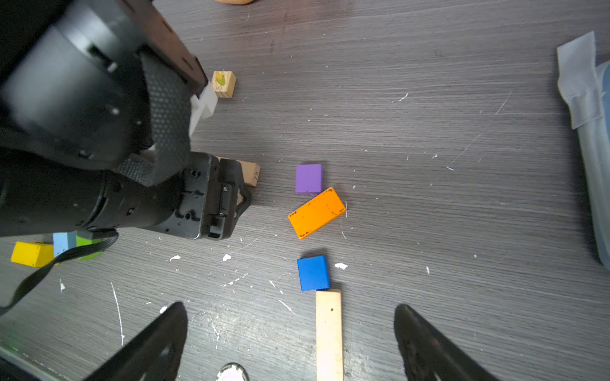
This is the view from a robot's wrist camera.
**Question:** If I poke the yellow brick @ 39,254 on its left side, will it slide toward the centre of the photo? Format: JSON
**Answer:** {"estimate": "yes"}

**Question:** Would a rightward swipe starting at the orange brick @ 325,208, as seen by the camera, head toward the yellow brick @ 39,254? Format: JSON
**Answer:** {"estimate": "no"}

